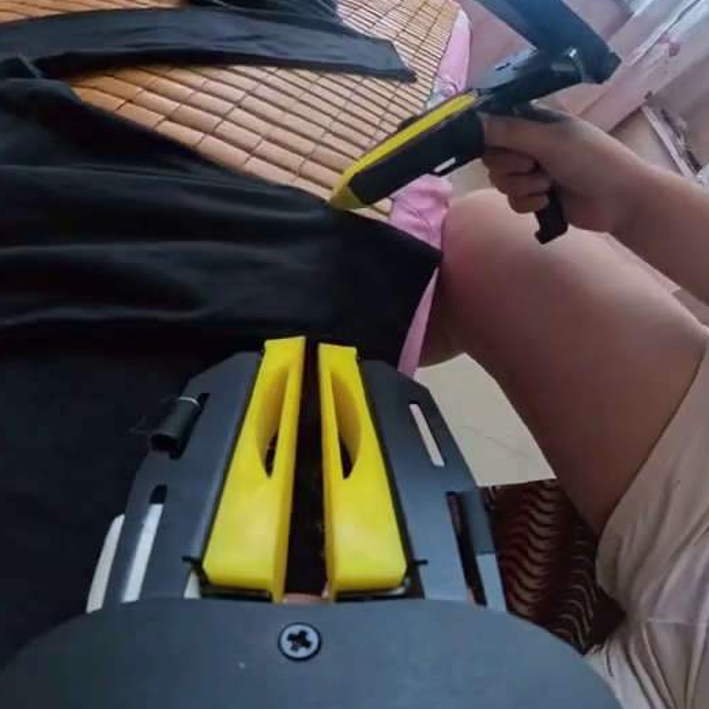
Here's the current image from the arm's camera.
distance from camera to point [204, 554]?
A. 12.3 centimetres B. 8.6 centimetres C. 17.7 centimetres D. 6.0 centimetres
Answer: D
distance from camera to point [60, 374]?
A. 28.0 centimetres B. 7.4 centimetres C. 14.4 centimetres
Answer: C
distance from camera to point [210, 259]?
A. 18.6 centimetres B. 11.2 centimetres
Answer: A
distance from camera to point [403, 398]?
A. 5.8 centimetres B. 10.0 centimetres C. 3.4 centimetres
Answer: B
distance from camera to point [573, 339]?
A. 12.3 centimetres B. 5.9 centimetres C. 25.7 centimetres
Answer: C
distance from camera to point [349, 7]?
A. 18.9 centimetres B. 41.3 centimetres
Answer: B
